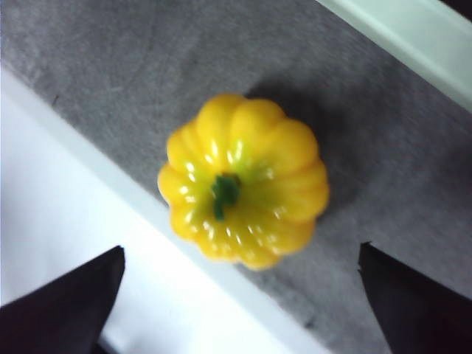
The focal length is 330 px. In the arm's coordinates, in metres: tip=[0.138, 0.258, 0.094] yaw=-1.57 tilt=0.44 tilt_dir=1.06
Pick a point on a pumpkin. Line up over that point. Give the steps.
Pumpkin: at (245, 182)
Going straight down, the gripper lands at: (259, 240)
Gap right in the image: about -0.007 m
Gap up in the image: about 0.024 m
Image right, in the arm's axes = (cos(yaw), sin(yaw)) = (cos(-1.57), sin(-1.57)) = (0.001, -1.000)
Image up, in the arm's axes = (-sin(yaw), cos(yaw)) = (1.000, 0.001)
Move = gap right * image right + gap up * image up = -0.007 * (0.001, -1.000) + 0.024 * (1.000, 0.001) = (0.024, 0.007) m
Target = tip + move = (0.138, 0.258) + (0.024, 0.007) = (0.162, 0.265) m
Length of the move = sqrt(0.024^2 + 0.007^2) = 0.025 m
Lined up before moving (within 0.02 m)? 0.025 >= 0.02, so no
